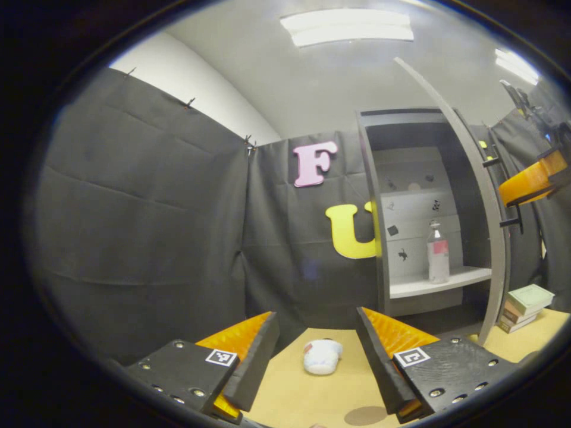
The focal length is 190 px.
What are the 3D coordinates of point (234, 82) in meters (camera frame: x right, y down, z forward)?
(-0.774, -1.933, 1.870)

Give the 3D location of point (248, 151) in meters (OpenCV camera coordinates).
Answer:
(-0.324, -0.588, 1.492)

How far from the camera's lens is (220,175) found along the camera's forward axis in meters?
1.177

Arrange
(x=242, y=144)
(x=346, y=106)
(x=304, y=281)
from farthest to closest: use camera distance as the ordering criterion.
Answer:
(x=346, y=106) > (x=242, y=144) > (x=304, y=281)

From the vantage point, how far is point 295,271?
1037 mm

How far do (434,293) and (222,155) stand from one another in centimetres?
148.3

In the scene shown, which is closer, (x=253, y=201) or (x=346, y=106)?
(x=253, y=201)

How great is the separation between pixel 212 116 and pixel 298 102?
4.419 ft

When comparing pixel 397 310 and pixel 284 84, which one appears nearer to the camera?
pixel 397 310

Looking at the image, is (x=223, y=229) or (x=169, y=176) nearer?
(x=169, y=176)

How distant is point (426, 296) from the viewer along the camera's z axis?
525 millimetres

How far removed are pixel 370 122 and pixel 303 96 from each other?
215.0 cm

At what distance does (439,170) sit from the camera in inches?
25.83

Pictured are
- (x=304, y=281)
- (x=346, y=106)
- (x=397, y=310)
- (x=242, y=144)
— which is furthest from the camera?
(x=346, y=106)

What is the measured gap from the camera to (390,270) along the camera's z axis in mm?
668

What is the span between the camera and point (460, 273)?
416 millimetres

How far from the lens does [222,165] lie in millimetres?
1205

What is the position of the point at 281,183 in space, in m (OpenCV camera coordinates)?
(-0.029, -0.227, 1.256)

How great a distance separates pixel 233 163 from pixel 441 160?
130.4cm

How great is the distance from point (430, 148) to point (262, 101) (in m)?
2.419

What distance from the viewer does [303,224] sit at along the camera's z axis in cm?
110.1

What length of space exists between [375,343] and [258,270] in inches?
43.24

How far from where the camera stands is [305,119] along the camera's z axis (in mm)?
2626
